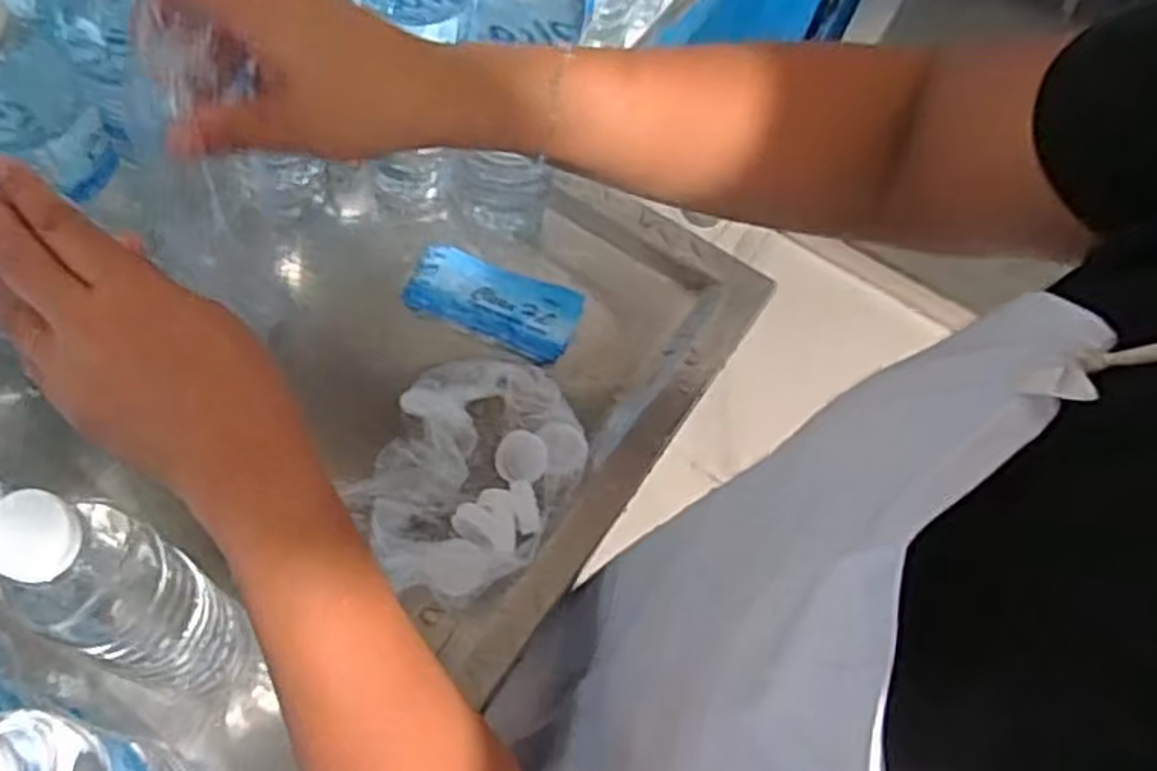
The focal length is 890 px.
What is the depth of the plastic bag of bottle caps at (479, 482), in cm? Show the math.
Opposite edges: (541, 367), (398, 593)
True size ≈ 15.6 cm
Size in pixels = √((541 − 398)² + (593 − 367)²) = 267 px
Distance from the camera = focal length × true size / size in pixels = 890 × 15.6 / 267 = 52.0 cm
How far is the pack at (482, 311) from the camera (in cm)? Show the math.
Opposite edges: (415, 268), (574, 334)
True size ≈ 11.1 cm
Size in pixels = √((574 − 415)² + (334 − 268)²) = 172 px
Distance from the camera = focal length × true size / size in pixels = 890 × 11.1 / 172 = 57.4 cm
